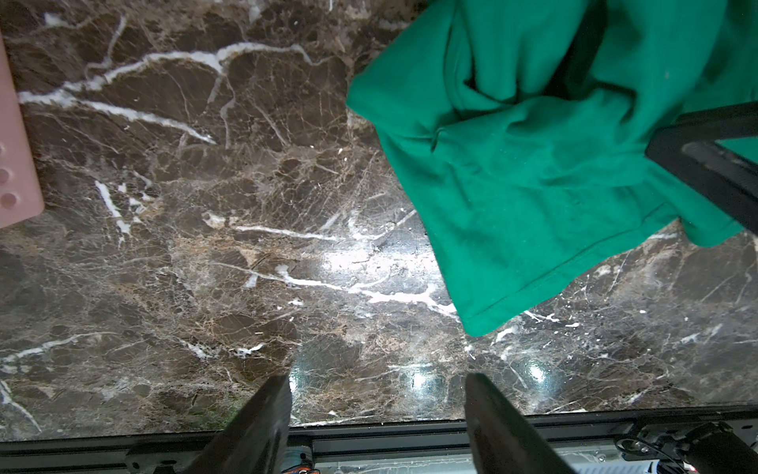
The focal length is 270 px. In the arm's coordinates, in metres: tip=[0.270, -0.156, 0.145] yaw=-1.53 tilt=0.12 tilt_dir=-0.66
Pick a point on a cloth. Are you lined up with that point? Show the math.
Cloth: at (517, 99)
Spot straight below the gripper: (363, 237)
Gap right in the picture ≈ 0.092 m
Gap up in the picture ≈ 0.094 m
Picture right, in the arm's axes = (cos(yaw), sin(yaw)) = (cos(-1.53), sin(-1.53)) = (0.041, -0.999)
Picture up, in the arm's axes = (-sin(yaw), cos(yaw)) = (0.999, 0.041)
Move = gap right · picture right + gap up · picture up = 0.092 · (0.041, -0.999) + 0.094 · (0.999, 0.041) = (0.098, -0.088) m
New position = tip + move = (0.270, -0.156) + (0.098, -0.088) = (0.368, -0.244) m
Distance to move = √(0.098² + (-0.088)²) = 0.132 m
Lined up (within 0.02 m)? 0.132 ≥ 0.02, so no
